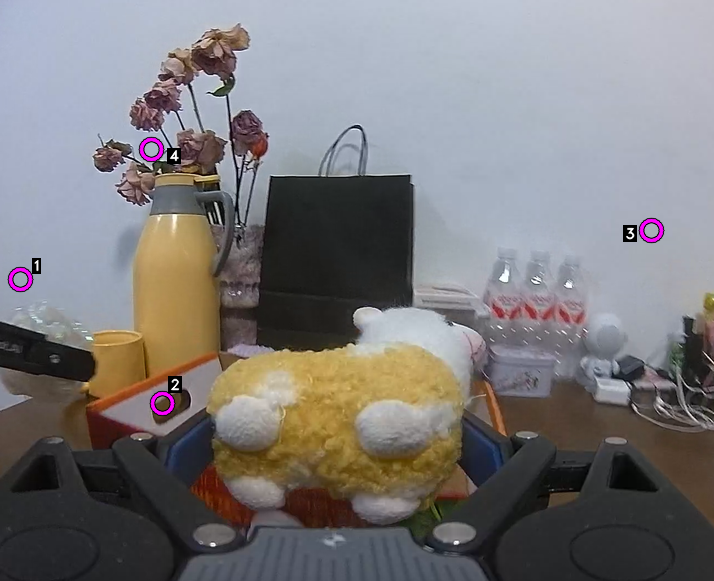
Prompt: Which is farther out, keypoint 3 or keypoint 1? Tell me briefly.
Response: keypoint 1

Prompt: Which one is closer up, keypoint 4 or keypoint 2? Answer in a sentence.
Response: Keypoint 2 is nearer the lens.

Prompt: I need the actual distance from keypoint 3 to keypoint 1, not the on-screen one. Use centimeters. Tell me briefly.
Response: Around 166.6 cm, point to point.

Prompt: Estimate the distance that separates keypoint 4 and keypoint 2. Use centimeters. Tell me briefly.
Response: ~70.0 cm

